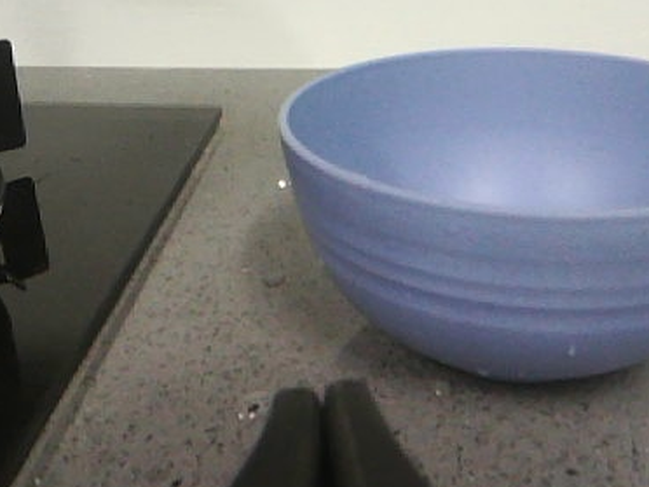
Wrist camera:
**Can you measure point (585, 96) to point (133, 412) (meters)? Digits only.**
0.195

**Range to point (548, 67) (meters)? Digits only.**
0.320

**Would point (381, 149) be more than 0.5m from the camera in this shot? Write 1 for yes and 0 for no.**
0

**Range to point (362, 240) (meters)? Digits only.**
0.220

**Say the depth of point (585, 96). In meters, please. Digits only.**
0.316

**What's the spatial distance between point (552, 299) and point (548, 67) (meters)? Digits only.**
0.145

